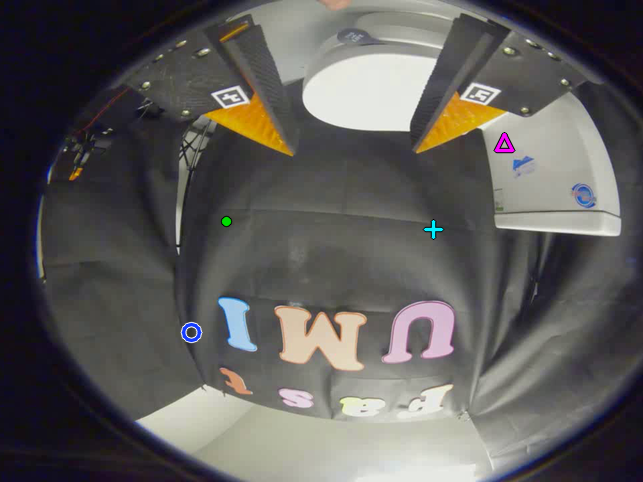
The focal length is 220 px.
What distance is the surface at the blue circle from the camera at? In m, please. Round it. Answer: About 0.94 metres.
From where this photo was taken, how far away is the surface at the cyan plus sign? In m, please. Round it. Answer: About 0.66 metres.
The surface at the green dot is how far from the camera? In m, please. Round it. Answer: About 0.80 metres.
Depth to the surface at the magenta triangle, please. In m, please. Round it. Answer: About 0.38 metres.
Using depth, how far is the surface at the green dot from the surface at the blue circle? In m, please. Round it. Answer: About 0.75 metres.
